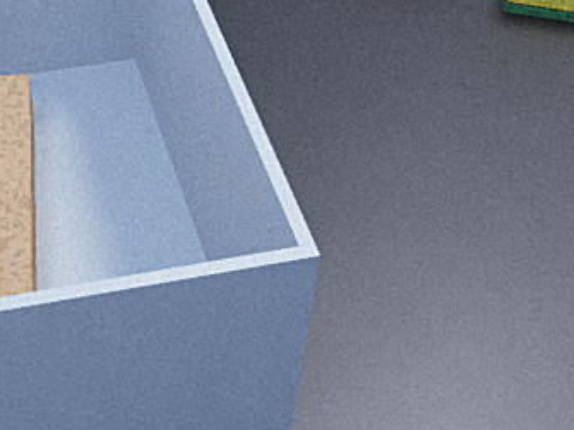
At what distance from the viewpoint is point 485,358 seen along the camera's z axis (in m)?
0.531

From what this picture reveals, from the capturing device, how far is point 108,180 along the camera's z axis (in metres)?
0.581

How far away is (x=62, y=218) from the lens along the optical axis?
22.07 inches

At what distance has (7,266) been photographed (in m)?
0.488

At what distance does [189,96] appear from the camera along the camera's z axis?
1.738 ft
